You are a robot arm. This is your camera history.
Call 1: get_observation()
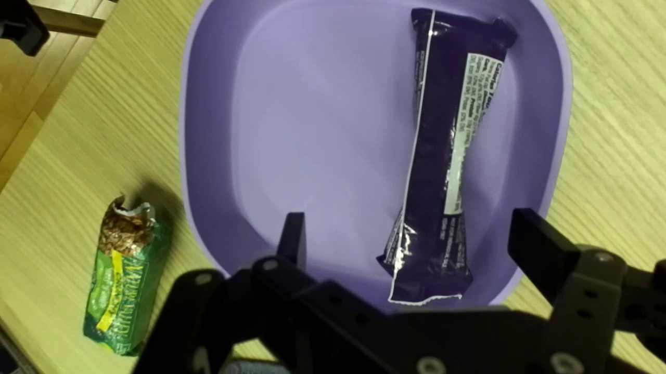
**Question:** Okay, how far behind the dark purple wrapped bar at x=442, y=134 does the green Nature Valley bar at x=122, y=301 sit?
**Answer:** 8.3 cm

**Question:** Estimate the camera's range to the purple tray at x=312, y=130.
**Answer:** 21.7 cm

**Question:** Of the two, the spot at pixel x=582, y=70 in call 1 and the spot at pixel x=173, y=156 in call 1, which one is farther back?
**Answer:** the spot at pixel x=173, y=156 in call 1

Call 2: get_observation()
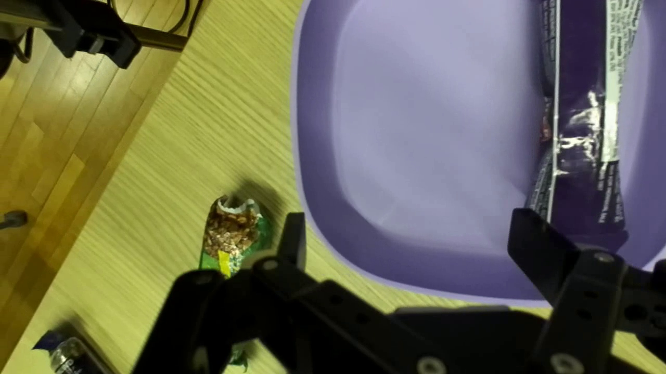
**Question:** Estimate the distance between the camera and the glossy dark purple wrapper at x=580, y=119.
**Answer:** 15.8 cm

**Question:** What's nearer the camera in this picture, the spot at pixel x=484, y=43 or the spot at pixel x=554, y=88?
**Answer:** the spot at pixel x=554, y=88

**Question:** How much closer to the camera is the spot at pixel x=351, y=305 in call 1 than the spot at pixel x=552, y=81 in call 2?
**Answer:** 7.7 cm

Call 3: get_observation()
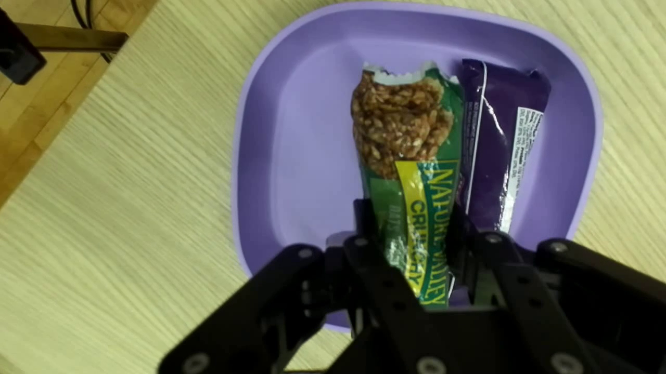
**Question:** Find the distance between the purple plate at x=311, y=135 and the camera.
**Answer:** 22.3 cm

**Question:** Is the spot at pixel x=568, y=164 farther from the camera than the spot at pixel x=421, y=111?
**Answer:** yes

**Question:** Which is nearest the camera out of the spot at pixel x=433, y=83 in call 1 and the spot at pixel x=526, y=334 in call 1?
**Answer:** the spot at pixel x=526, y=334 in call 1

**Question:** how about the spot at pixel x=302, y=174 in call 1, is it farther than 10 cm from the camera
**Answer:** yes

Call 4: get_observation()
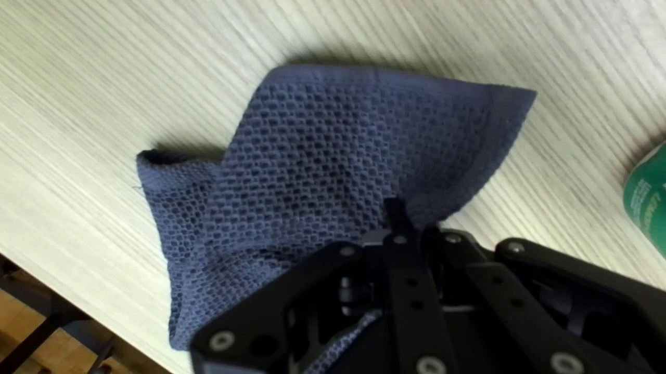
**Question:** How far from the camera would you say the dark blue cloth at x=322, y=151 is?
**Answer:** 17.9 cm

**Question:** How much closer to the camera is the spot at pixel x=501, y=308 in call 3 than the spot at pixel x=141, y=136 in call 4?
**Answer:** 12.6 cm

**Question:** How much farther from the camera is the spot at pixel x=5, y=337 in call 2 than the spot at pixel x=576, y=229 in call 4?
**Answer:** 134.5 cm

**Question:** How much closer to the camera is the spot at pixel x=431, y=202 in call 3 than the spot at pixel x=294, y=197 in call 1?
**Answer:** 8.9 cm

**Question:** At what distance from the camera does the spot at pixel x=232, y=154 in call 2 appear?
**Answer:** 24.9 cm

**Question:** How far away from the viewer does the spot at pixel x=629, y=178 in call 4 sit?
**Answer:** 17.0 cm

